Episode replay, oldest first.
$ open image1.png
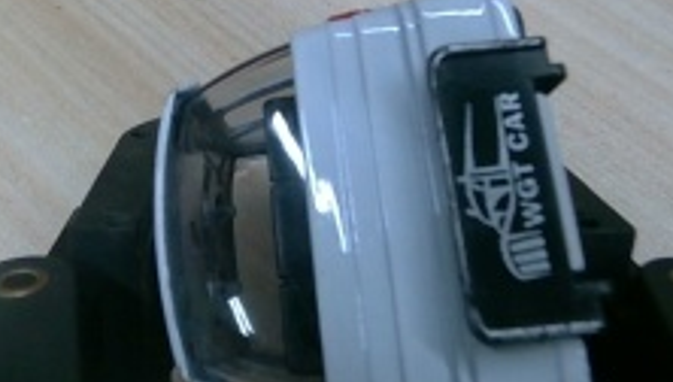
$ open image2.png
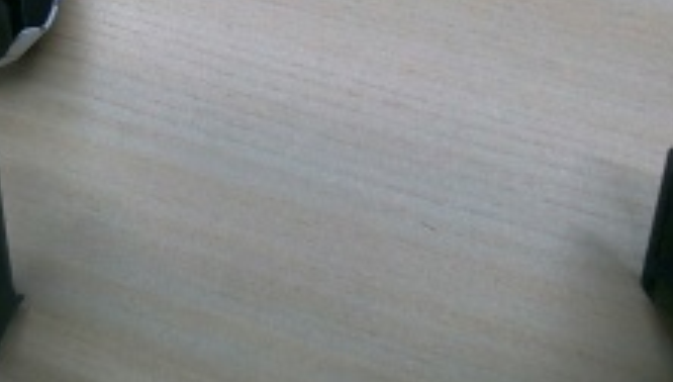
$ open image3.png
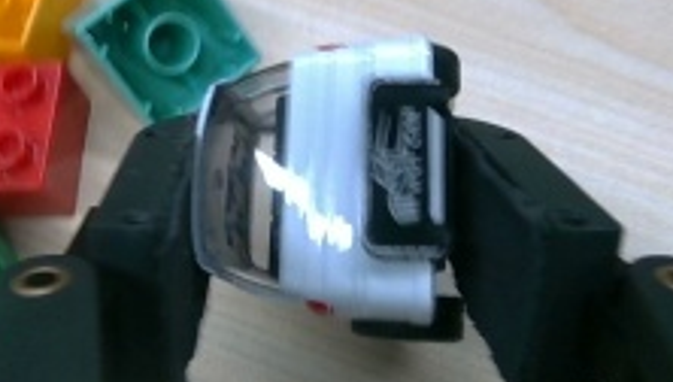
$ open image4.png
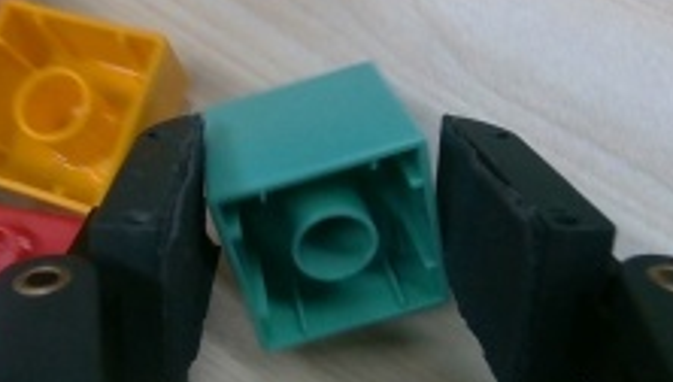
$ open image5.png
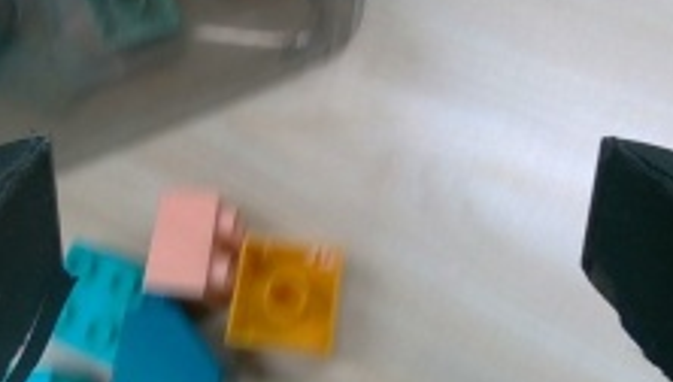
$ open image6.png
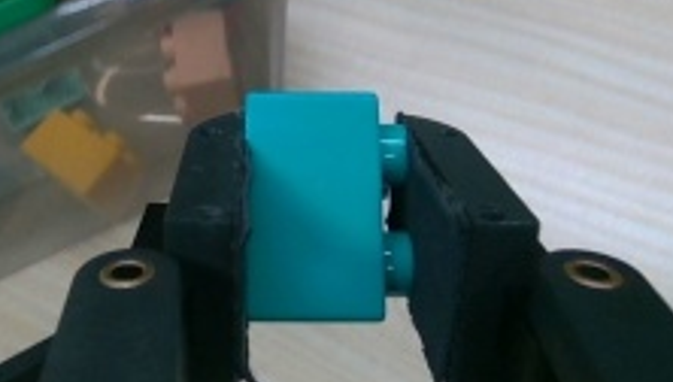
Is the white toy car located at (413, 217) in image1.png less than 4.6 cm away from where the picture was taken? no
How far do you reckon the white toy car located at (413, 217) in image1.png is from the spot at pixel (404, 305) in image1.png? about 0.9 cm
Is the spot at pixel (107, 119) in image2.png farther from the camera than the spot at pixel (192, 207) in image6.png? yes
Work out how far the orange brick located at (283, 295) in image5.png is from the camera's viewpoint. about 20.8 cm
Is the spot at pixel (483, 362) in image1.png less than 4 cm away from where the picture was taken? no
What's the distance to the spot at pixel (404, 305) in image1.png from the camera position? about 6.7 cm
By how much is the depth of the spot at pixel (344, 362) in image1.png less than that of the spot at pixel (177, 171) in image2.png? 3.6 cm
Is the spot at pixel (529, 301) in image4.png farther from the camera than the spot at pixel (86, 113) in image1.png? no
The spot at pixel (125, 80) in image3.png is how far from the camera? about 14.7 cm
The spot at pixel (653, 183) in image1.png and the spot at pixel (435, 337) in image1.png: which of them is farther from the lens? the spot at pixel (653, 183) in image1.png
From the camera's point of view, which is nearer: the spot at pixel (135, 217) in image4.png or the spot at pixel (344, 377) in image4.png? the spot at pixel (135, 217) in image4.png
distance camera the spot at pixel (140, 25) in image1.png about 12.7 cm
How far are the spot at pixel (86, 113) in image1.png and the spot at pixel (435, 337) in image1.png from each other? about 8.5 cm
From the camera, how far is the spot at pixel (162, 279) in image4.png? about 6.9 cm
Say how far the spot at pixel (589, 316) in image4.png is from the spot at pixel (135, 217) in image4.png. about 4.9 cm
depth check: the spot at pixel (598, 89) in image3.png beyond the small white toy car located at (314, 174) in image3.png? yes
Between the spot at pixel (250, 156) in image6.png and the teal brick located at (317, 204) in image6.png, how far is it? about 1.2 cm
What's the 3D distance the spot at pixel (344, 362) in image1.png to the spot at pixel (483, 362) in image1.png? about 1.3 cm
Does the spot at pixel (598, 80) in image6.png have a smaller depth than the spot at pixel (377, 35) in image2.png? no
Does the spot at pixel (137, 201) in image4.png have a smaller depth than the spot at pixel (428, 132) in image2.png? yes
